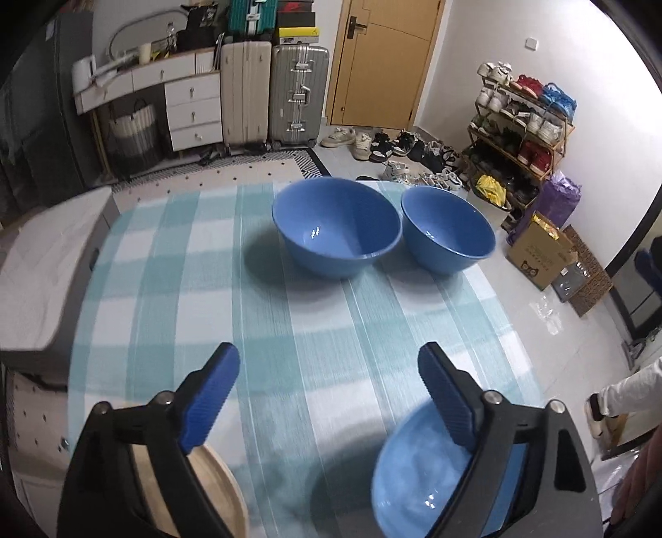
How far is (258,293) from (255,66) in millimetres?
1457

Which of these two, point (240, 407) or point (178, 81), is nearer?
point (240, 407)

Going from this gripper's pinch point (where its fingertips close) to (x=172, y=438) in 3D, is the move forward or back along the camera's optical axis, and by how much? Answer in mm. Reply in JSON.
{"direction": "back", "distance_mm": 78}

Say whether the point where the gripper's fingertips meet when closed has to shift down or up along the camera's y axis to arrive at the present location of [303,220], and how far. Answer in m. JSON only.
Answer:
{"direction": "up", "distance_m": 0.116}

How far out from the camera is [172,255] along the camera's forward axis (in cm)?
34.5

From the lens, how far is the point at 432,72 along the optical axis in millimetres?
1707

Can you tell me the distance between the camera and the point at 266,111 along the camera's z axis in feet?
4.32

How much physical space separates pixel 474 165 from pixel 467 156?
0.13 meters

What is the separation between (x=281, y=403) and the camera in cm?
24.5

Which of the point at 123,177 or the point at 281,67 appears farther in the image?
the point at 123,177

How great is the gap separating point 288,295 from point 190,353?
0.488ft

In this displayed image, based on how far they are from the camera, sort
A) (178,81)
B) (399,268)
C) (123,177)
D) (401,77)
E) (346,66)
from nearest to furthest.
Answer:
(399,268) < (178,81) < (123,177) < (346,66) < (401,77)

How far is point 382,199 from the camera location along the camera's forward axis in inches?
14.04

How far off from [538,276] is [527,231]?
10.55 inches

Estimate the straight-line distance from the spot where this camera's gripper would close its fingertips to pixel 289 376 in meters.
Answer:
0.16

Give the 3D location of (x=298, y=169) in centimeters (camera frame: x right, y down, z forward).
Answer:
(-18.1, -62.6, 140.0)

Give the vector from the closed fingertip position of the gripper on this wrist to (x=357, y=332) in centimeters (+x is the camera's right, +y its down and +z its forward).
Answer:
(3.7, 3.7, 18.2)

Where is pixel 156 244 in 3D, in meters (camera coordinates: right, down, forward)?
(-0.291, -0.052, 0.355)

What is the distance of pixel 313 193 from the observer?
36.7 cm

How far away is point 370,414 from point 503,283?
117.3 cm

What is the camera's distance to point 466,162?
155.2 cm

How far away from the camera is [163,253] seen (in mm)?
346

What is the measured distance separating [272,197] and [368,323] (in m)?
0.30

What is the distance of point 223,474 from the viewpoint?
16.2 cm

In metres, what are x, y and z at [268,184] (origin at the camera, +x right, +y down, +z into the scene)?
(-0.124, -0.185, 0.487)

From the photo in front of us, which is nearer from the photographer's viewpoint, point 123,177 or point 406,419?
point 406,419

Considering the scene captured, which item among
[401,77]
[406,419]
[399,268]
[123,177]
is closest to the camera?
[406,419]
